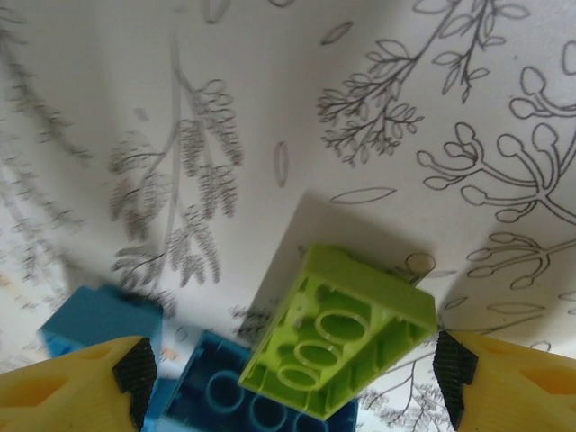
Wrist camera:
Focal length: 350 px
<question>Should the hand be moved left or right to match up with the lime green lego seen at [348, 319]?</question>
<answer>right</answer>
